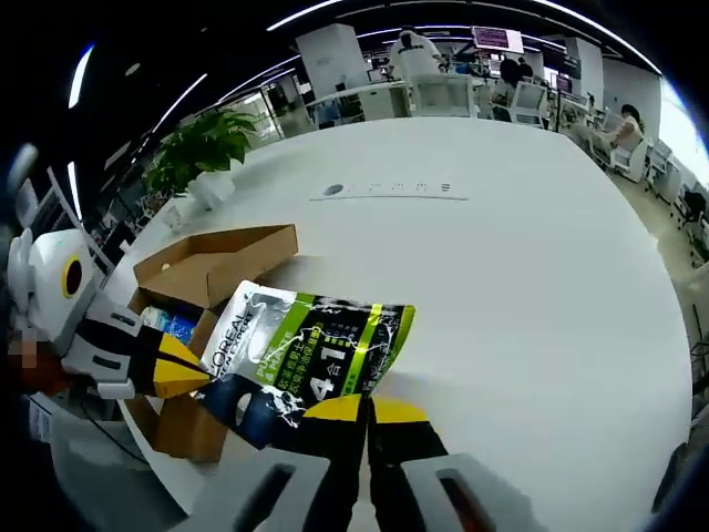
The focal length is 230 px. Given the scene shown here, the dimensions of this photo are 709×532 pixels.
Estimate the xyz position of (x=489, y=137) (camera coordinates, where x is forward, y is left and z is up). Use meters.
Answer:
(0.481, -0.343, 0.409)

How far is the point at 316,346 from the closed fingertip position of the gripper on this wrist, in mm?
47

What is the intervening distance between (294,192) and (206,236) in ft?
0.708

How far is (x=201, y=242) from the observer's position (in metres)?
0.375

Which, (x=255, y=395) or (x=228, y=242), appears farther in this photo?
(x=228, y=242)

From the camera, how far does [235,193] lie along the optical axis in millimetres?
616

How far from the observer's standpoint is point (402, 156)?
1.539 feet

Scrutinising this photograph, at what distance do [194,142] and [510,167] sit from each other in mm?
779

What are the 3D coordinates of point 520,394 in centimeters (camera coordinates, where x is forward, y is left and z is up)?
(15.4, -13.4, -9.3)

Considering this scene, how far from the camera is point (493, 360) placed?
180mm

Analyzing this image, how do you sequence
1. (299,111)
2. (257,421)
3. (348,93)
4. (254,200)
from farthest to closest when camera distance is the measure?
(299,111), (348,93), (254,200), (257,421)

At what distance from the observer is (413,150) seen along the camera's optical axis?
48.5 centimetres

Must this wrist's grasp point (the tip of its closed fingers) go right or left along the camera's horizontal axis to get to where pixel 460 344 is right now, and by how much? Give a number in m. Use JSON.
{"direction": "right", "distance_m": 0.077}

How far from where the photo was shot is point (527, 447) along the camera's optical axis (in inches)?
4.81

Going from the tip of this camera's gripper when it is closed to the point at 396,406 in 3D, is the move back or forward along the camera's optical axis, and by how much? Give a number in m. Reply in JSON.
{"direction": "back", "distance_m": 0.033}

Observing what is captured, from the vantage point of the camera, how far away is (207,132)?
0.424 meters

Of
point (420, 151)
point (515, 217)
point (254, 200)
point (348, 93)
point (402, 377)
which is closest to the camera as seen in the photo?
point (402, 377)

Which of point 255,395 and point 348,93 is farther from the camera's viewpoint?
point 348,93

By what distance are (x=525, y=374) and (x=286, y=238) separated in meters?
0.302

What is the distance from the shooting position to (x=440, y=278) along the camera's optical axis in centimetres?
24.8

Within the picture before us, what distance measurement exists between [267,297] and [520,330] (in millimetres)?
231

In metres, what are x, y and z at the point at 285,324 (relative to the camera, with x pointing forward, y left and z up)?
(0.156, 0.056, -0.027)

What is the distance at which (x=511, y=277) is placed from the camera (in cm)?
22.5

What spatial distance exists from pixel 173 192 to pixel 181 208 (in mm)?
468

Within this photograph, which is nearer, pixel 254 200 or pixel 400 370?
pixel 400 370

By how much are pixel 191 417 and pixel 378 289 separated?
242mm

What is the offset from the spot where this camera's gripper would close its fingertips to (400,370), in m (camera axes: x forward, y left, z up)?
(0.071, -0.021, -0.020)
